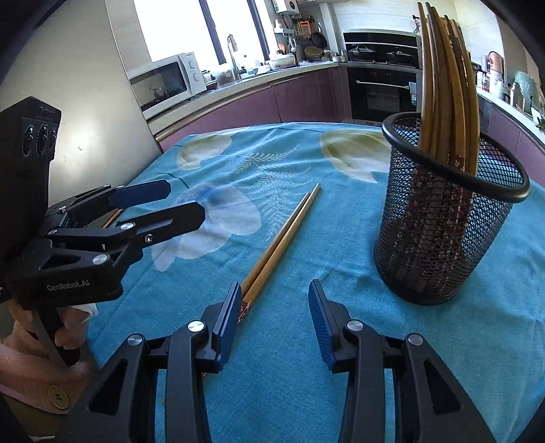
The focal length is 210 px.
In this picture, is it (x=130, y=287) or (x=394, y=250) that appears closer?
(x=394, y=250)

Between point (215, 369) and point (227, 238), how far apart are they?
14.0 cm

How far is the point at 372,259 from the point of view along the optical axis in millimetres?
143

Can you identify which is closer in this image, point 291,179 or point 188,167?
point 291,179

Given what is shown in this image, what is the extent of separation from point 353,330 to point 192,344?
6.2cm

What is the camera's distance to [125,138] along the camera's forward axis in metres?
0.381

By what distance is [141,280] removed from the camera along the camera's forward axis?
0.180 m

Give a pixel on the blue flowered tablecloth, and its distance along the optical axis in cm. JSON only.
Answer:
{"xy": [284, 375], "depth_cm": 10.4}

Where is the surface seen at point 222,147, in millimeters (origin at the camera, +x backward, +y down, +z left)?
(-350, -161, 93)

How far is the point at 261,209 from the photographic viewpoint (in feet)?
0.691

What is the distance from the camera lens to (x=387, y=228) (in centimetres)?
12.3

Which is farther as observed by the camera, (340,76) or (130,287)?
(340,76)

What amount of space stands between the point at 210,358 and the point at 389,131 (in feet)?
0.392

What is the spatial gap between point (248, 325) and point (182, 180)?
0.842ft

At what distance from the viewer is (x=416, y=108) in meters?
1.473

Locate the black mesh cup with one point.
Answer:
(442,238)

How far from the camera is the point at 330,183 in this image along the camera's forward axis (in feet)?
0.707

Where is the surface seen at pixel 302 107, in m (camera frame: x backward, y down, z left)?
(-1.261, -0.904, -0.204)

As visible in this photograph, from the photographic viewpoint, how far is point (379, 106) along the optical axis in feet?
5.623
